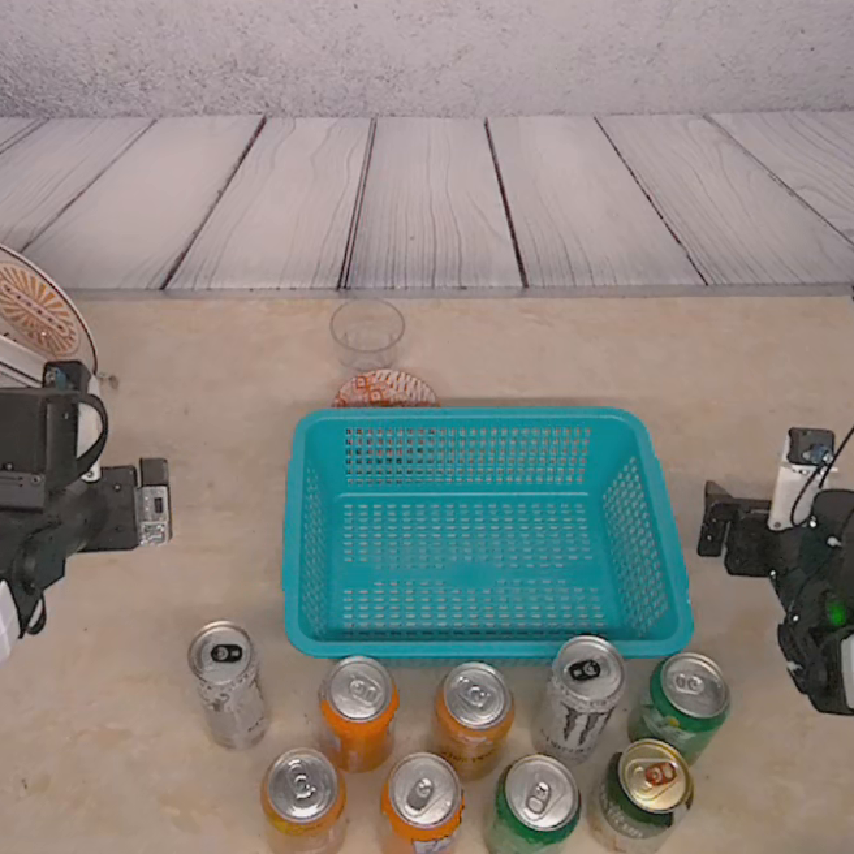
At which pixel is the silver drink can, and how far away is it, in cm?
(227, 665), 78.0 cm
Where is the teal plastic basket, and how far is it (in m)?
(432, 535), 1.020 m
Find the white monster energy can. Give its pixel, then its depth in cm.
(581, 702), 75.9 cm
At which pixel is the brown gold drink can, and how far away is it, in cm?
(646, 786), 74.5 cm
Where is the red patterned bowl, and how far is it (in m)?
(369, 388), 1.088 m
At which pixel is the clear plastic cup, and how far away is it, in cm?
(366, 333), 115.9 cm
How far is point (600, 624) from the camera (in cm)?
95.4
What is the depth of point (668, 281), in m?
1.265
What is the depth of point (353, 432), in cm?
108.7
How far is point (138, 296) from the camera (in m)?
1.265
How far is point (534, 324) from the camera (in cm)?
121.1
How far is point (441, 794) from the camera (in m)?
0.742
